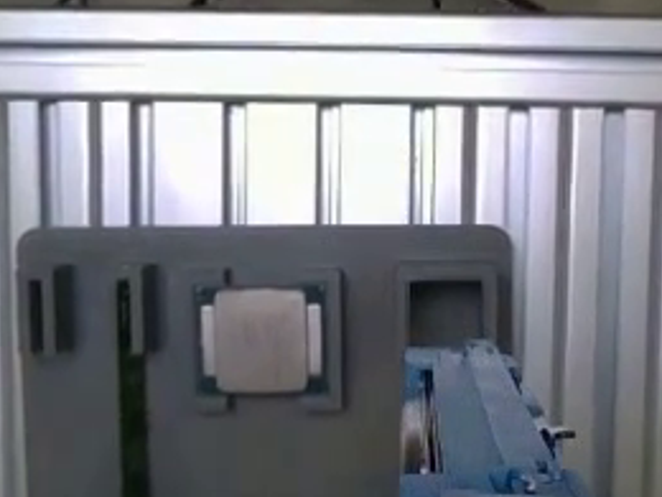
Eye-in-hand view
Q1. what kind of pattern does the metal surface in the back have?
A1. long parallel grooves

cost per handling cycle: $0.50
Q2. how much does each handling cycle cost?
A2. each handling cycle costs $0.50.

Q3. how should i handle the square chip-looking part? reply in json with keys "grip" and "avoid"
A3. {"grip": "hold it gently by its edges", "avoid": "pressing hard or touching any contacts"}

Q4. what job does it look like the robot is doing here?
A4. it seems to be placing or picking up a chip-like part at a grey fixture.

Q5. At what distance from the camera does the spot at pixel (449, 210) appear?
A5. That's 42 centimetres.

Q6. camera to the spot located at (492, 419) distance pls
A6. I'd estimate 17 centimetres.

